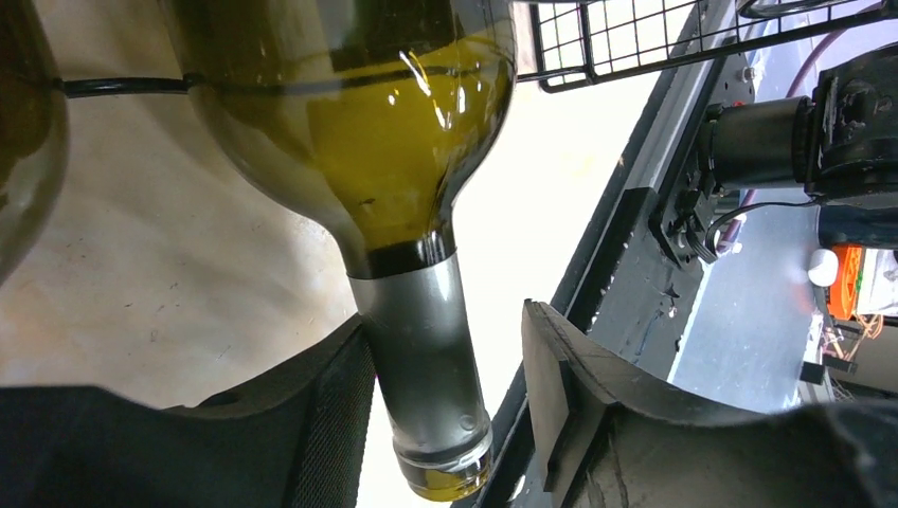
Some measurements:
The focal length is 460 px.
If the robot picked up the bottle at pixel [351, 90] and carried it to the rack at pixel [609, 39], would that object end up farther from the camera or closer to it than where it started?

farther

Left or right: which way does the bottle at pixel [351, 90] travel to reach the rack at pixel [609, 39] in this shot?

right

